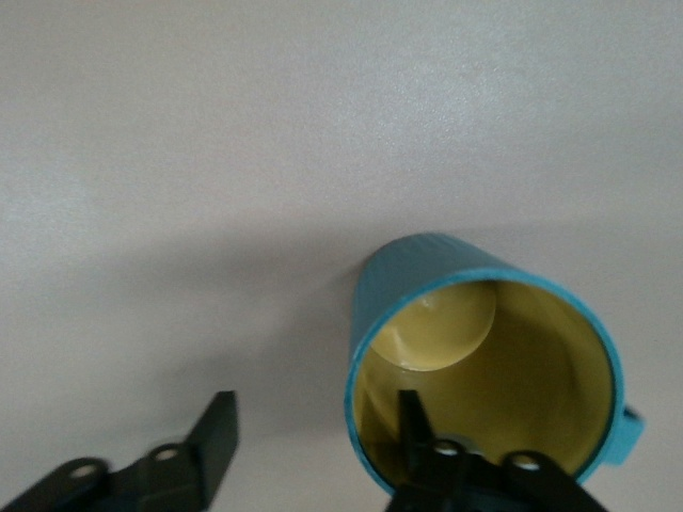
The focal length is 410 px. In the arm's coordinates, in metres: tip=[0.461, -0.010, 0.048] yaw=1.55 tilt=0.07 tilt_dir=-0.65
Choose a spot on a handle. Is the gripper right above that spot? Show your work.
Handle: at (629, 427)
Where the gripper would land: (326, 353)
Gap right in the picture ≈ 0.147 m
Gap up in the picture ≈ -0.029 m
Picture right, in the arm's axes = (cos(yaw), sin(yaw)) = (cos(1.55), sin(1.55)) = (0.021, 1.000)
Picture up, in the arm's axes = (-sin(yaw), cos(yaw)) = (-1.000, 0.021)
Move = gap right * picture right + gap up * picture up = 0.147 * (0.021, 1.000) + (-0.029) * (-1.000, 0.021) = (0.032, 0.146) m
Goal = tip + move = (0.461, -0.010) + (0.032, 0.146) = (0.493, 0.136) m
Length of the move = sqrt(0.032^2 + 0.146^2) = 0.149 m
Lined up (within 0.02 m)? 0.149 >= 0.02, so no
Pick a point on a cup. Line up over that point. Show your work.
Cup: at (486, 352)
Where the gripper would land: (326, 353)
Gap right in the picture ≈ 0.078 m
Gap up in the picture ≈ 0.008 m
Picture right, in the arm's axes = (cos(yaw), sin(yaw)) = (cos(1.55), sin(1.55)) = (0.021, 1.000)
Picture up, in the arm's axes = (-sin(yaw), cos(yaw)) = (-1.000, 0.021)
Move = gap right * picture right + gap up * picture up = 0.078 * (0.021, 1.000) + 0.008 * (-1.000, 0.021) = (-0.006, 0.078) m
Goal = tip + move = (0.461, -0.010) + (-0.006, 0.078) = (0.455, 0.068) m
Length of the move = sqrt((-0.006)^2 + 0.078^2) = 0.078 m
Lined up already (within 0.02 m)? 0.078 >= 0.02, so no
